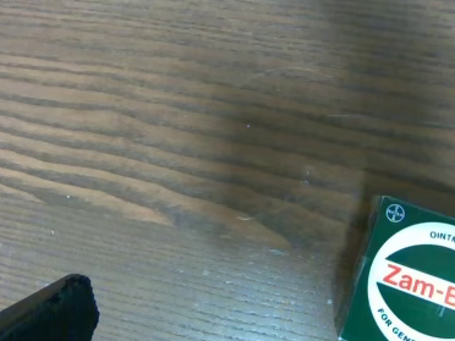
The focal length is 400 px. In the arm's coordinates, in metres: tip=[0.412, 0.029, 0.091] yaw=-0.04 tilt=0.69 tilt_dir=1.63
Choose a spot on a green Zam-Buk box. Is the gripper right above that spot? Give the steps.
Green Zam-Buk box: pixel (405, 317)
Going straight down, the gripper lands at: (288, 271)
Offset right in the picture: about 0.048 m
Offset up in the picture: about -0.016 m
Picture right, in the arm's axes = (cos(yaw), sin(yaw)) = (cos(-0.04), sin(-0.04)) = (0.999, -0.040)
Picture up, in the arm's axes = (-sin(yaw), cos(yaw)) = (0.040, 0.999)
Move = offset right * picture right + offset up * picture up = 0.048 * (0.999, -0.040) + (-0.016) * (0.040, 0.999) = (0.047, -0.018) m
Target = tip + move = (0.412, 0.029) + (0.047, -0.018) = (0.459, 0.011) m
Distance to move = sqrt(0.047^2 + (-0.018)^2) = 0.050 m
Lined up (within 0.02 m)? 0.050 >= 0.02, so no
